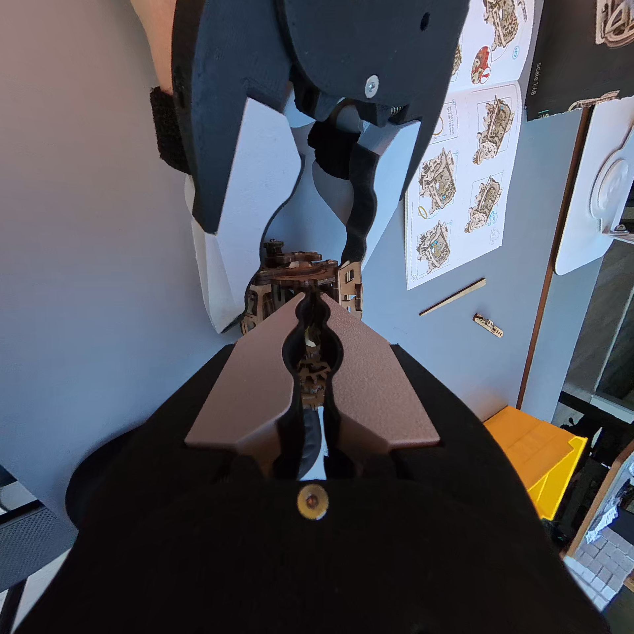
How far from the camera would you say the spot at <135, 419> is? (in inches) 7.3 in
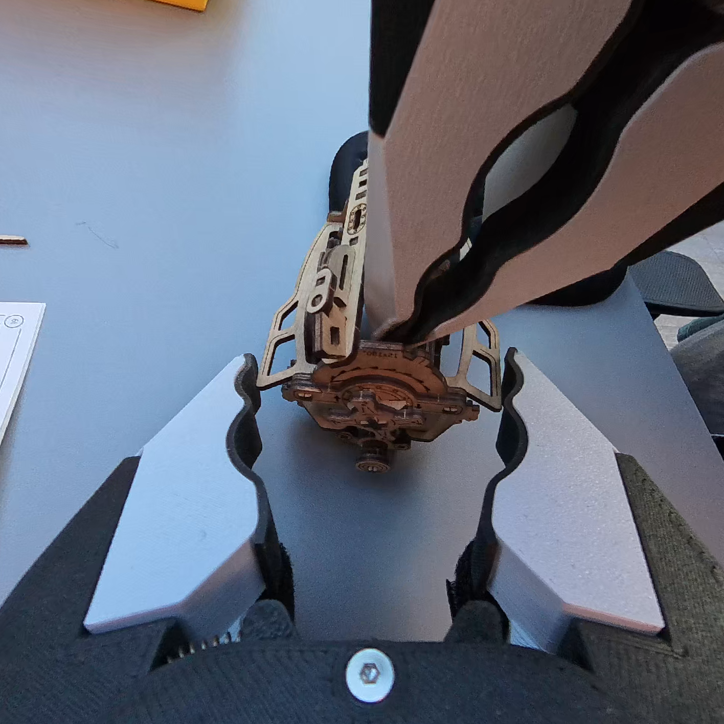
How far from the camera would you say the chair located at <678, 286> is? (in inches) 18.7 in
